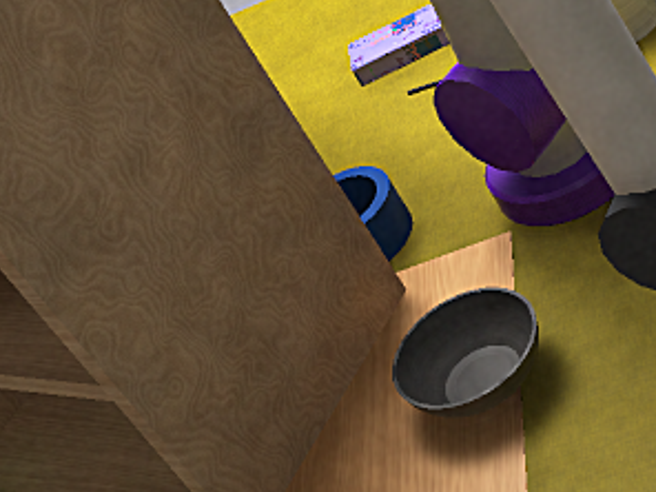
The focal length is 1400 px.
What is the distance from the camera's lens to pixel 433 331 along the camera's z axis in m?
1.11

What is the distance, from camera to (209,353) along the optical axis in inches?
40.96

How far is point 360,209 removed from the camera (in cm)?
132.0

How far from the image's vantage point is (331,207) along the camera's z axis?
1.14 m

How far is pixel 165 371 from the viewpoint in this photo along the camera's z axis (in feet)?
3.31

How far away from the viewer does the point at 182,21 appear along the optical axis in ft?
3.33

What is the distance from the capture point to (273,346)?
3.575 feet
